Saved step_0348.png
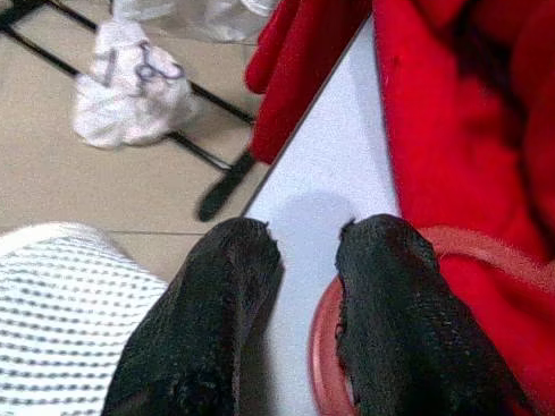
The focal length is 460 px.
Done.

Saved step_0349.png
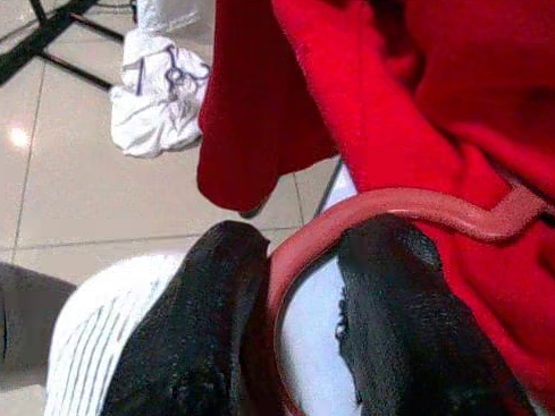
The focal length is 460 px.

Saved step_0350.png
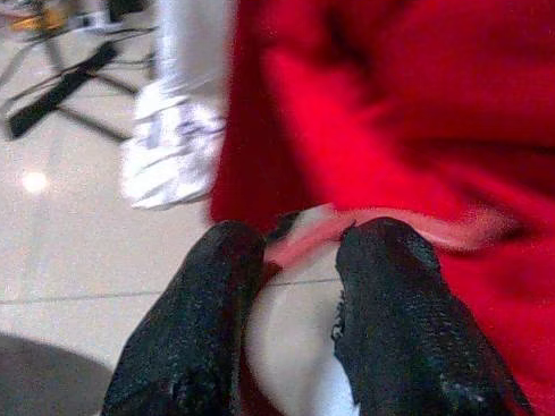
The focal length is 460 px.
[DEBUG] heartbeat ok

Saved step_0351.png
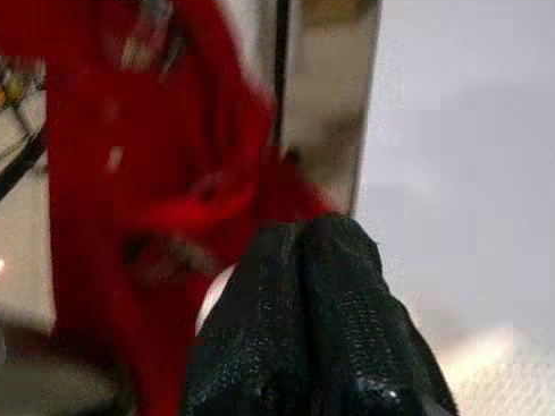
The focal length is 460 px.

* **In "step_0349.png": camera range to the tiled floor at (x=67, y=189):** 0.918 m
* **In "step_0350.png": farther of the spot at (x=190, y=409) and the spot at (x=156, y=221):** the spot at (x=156, y=221)
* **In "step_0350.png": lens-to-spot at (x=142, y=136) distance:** 1.060 m
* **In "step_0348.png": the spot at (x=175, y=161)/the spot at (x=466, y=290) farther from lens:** the spot at (x=175, y=161)
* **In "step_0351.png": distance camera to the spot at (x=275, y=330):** 0.062 m
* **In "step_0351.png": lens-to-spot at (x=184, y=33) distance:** 0.328 m
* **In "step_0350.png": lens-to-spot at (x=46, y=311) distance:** 0.833 m
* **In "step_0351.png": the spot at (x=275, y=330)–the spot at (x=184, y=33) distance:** 0.310 m
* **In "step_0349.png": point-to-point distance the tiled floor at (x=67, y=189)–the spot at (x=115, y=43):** 0.431 m
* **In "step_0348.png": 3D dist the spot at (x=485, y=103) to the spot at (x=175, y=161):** 0.892 m
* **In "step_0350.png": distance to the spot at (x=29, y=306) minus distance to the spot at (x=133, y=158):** -0.189 m
